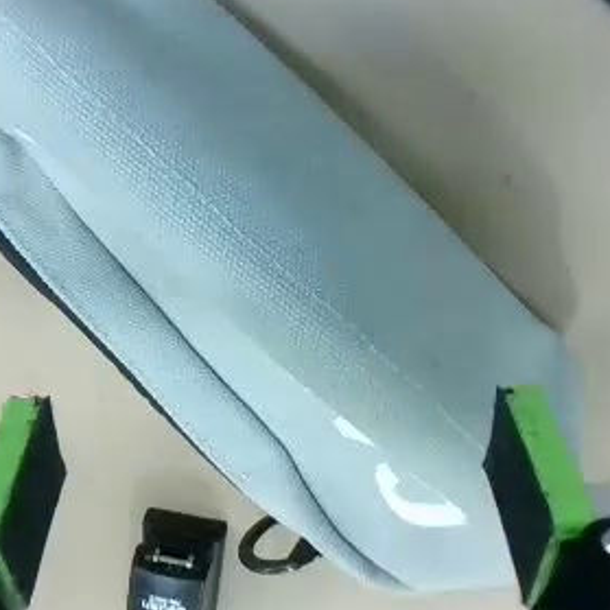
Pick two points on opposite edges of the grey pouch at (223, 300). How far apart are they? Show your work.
True span ≈ 9.7 cm
Opposite edges: (136, 388), (373, 151)
Span in the image = √((373 − 136)² + (388 − 151)²) = 335 px
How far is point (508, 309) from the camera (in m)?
0.21
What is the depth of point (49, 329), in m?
0.27
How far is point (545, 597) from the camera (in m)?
0.08
